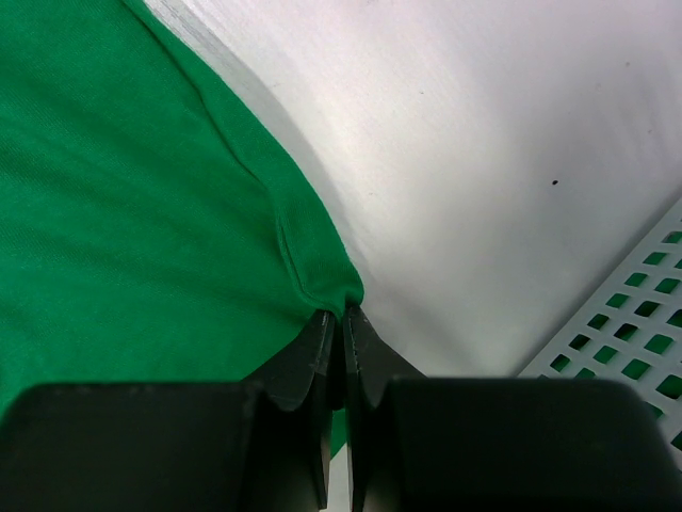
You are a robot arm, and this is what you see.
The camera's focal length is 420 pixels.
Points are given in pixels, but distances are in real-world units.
**Distance, the point at <291, 256> to the point at <480, 111>?**
3.3 in

**Camera distance of the point at <291, 256>?**
5.5 in

**Along the viewing direction, how far away is the point at <311, 239>?**
5.5 in

**In this image, which is closer: the point at <270, 142> or the point at <672, 104>?**
The point at <270, 142>

**Using depth, how far is the point at <199, 317> from the point at <672, 104>?**
8.0 in

**Camera distance of the point at <368, 40>?**
5.2 in

**Kindly provide the distance between the point at <270, 142> and the point at <311, 239>.**
1.3 in

